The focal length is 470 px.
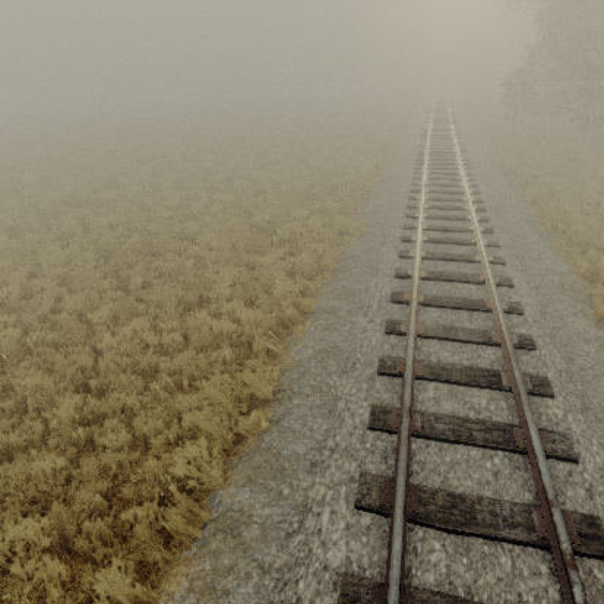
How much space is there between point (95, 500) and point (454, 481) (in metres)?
4.32

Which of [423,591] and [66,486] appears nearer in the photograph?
[423,591]

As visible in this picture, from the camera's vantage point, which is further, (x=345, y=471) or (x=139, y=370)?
(x=139, y=370)

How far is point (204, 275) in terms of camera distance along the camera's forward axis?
36.9ft

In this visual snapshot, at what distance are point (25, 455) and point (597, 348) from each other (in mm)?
9206

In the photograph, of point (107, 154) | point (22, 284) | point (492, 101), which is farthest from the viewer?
point (492, 101)

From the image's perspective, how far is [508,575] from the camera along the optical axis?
15.6ft

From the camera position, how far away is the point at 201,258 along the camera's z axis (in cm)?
1349

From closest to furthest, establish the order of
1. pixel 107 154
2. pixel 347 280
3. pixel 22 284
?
1. pixel 347 280
2. pixel 22 284
3. pixel 107 154

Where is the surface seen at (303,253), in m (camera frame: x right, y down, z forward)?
(0.03, -1.34, 12.33)

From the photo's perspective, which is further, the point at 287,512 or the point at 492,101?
the point at 492,101

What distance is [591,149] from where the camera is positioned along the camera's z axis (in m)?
25.0

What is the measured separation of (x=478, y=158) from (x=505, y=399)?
19726 millimetres

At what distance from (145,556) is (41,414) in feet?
11.2

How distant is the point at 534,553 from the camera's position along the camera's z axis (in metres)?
4.95

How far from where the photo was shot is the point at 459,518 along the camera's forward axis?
524 cm

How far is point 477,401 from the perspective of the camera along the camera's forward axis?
692cm

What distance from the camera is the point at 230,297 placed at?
10902mm

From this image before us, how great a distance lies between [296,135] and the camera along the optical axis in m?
34.7

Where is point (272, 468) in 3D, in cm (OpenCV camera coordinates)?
(-37, 205, 615)
